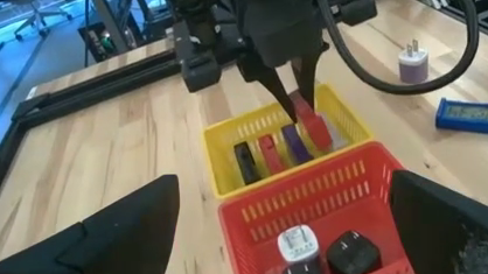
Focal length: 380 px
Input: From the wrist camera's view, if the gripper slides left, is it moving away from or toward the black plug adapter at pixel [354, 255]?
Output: away from
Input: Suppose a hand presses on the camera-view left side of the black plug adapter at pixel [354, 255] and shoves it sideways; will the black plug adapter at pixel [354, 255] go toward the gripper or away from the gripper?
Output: away from the gripper
